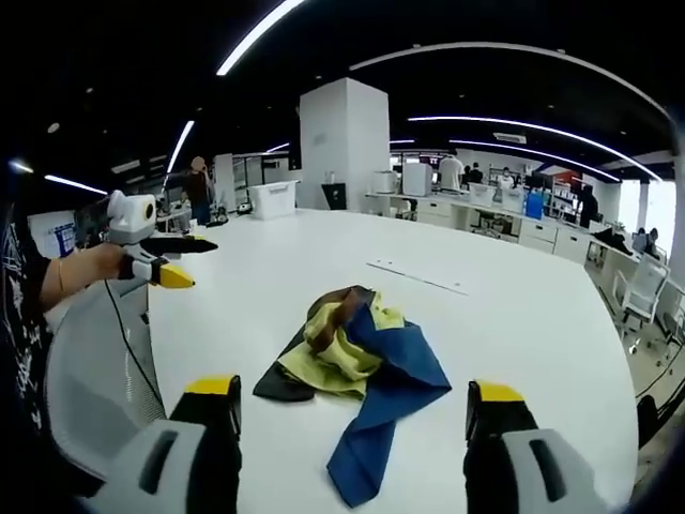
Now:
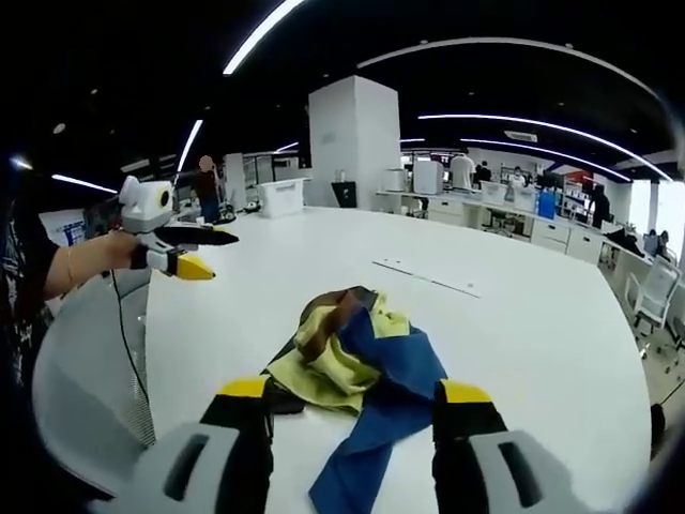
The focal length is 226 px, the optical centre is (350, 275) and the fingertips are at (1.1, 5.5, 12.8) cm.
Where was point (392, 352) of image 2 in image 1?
[391, 342]
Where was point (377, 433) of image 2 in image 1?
[381, 412]
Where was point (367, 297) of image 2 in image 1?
[367, 294]
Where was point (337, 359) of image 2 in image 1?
[343, 349]
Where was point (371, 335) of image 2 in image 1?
[373, 328]
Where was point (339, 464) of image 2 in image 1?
[351, 440]
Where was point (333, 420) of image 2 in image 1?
[341, 403]
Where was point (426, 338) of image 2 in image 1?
[419, 330]
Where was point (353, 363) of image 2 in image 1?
[358, 352]
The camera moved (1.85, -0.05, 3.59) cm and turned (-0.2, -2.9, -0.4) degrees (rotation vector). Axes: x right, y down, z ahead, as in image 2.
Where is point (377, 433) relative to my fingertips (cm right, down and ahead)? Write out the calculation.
Same point in image 1: (381, 412)
Lens distortion: too large to triangulate
Depth ≈ 17.8 cm
Right of the camera ≈ 2.5 cm
Down from the camera ≈ 15.1 cm
From the fingertips = (right, down, depth) − fingertips = (2.5, 15.1, 17.8) − (1.1, 5.5, 12.8) = (1.4, 9.6, 5.0) cm
Between the fingers? no
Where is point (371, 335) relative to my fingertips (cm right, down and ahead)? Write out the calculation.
Same point in image 1: (373, 328)
Lens distortion: small
With the camera's turn undone = (373, 328) rotated by (0.2, 2.9, 0.4) degrees = (384, 328)
Parallax in x = 384 − 371 = 13 px
Pixels from centre = 384 − 350 = 34 px
Depth = (focal length × move right − pixels from centre × move ahead) ÷ parallax = (226 × 1.85 − 34 × 3.59) ÷ 13 = (418.1 − 122.06) ÷ 13 = 296.04 ÷ 13 = 22.8 cm
Right of the camera ≈ 2.2 cm
Down from the camera ≈ 6.2 cm
From the fingertips = (right, down, depth) − fingertips = (2.2, 6.2, 22.8) − (1.1, 5.5, 12.8) = (1.1, 0.7, 10.0) cm
Between the fingers? no
